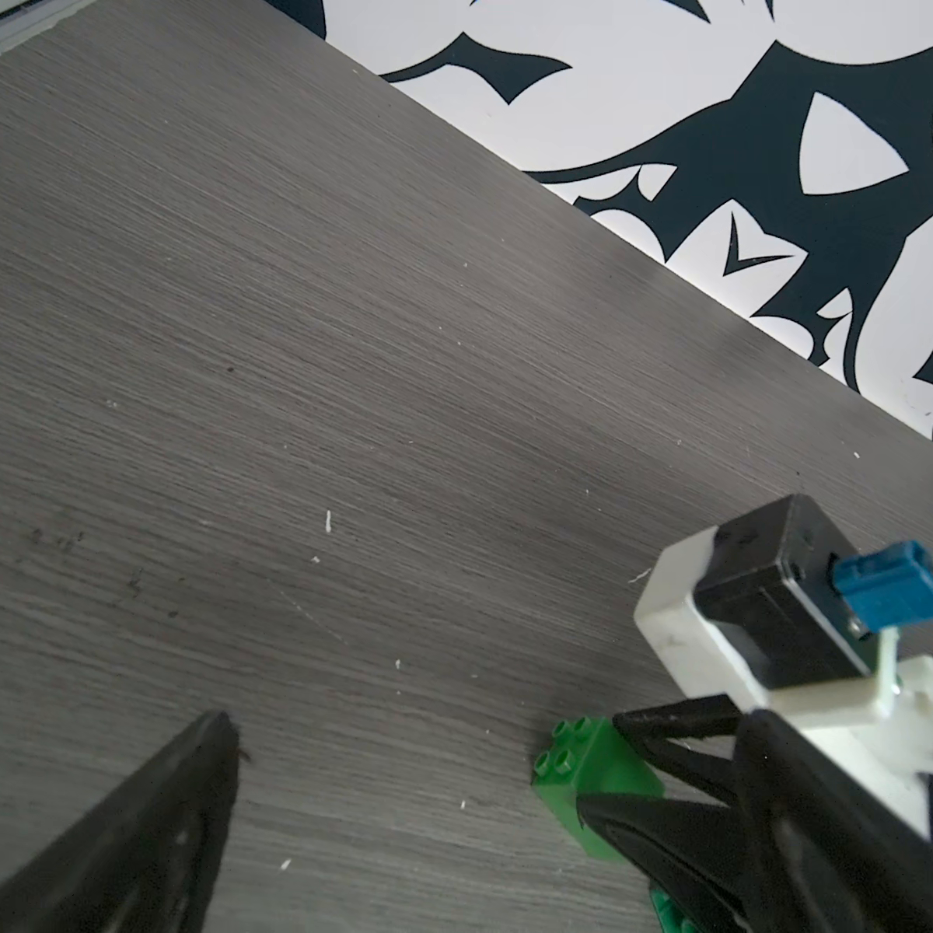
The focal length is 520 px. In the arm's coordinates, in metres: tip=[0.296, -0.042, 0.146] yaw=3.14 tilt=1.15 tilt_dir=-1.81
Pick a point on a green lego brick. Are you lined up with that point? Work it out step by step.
Green lego brick: at (590, 763)
Spot straight below the gripper: (313, 798)
Offset right in the image ≈ 0.101 m
Offset up in the image ≈ 0.012 m
Image right, in the arm's axes = (cos(yaw), sin(yaw)) = (cos(3.14), sin(3.14)) = (-1.000, 0.002)
Image up, in the arm's axes = (-sin(yaw), cos(yaw)) = (-0.002, -1.000)
Move = offset right × image right + offset up × image up = 0.101 × (-1.000, 0.002) + 0.012 × (-0.002, -1.000) = (-0.101, -0.012) m
New position = tip + move = (0.296, -0.042) + (-0.101, -0.012) = (0.195, -0.054) m
Distance to move = √((-0.101)² + (-0.012)²) = 0.102 m
Lined up (within 0.02 m)? 0.102 ≥ 0.02, so no
